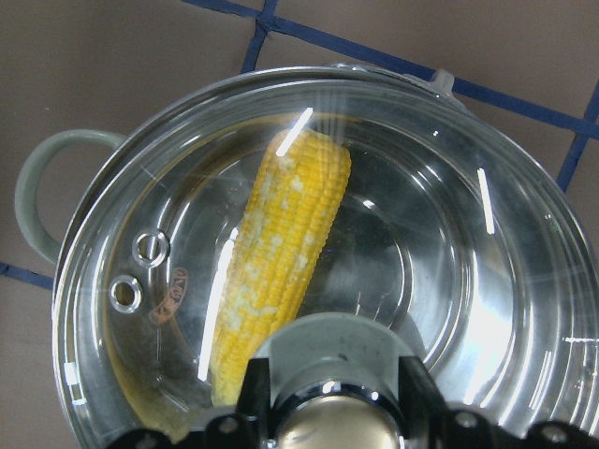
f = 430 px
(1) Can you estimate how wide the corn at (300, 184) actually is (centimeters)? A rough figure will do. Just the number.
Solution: 5
